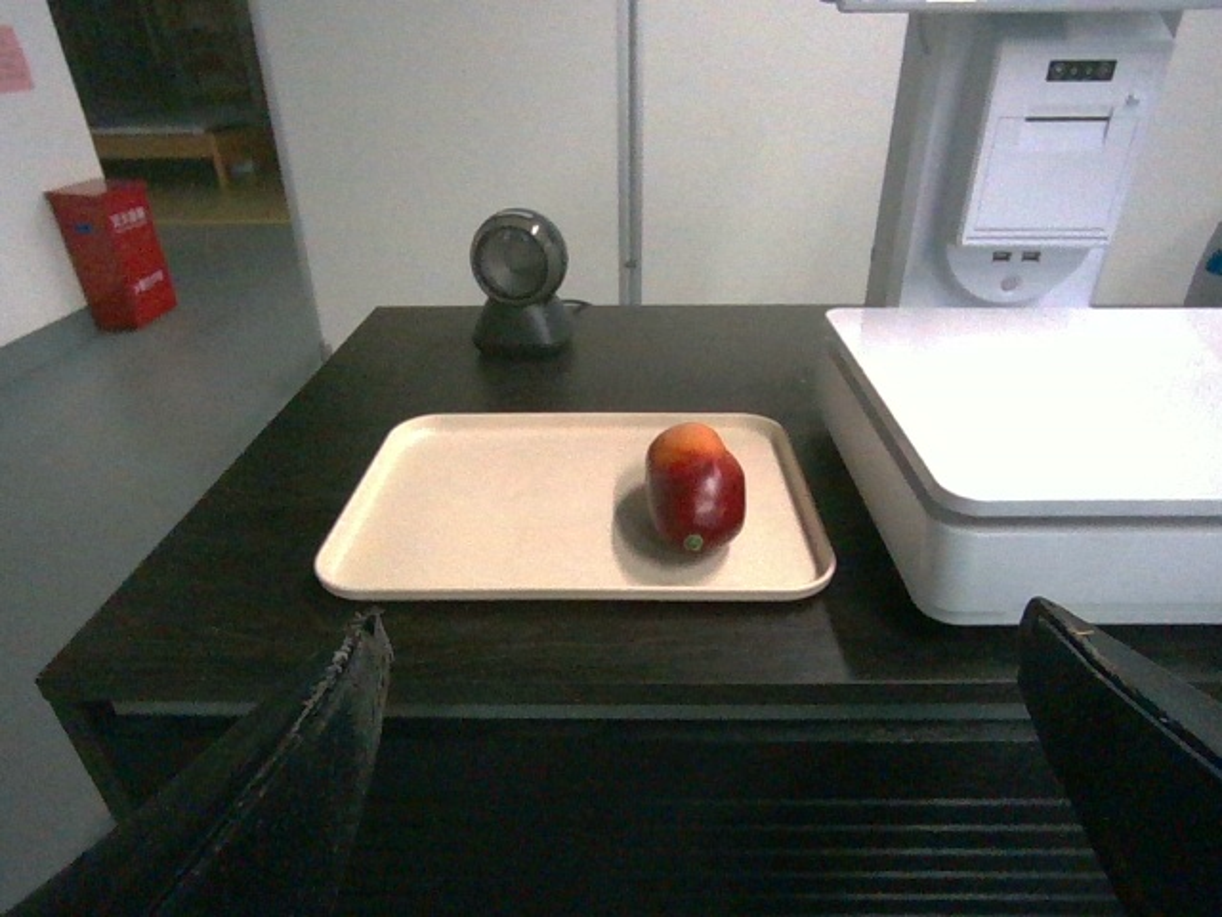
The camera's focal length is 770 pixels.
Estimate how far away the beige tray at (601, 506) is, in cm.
50.6
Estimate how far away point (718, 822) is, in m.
0.403
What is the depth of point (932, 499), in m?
0.381
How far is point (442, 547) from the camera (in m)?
0.474
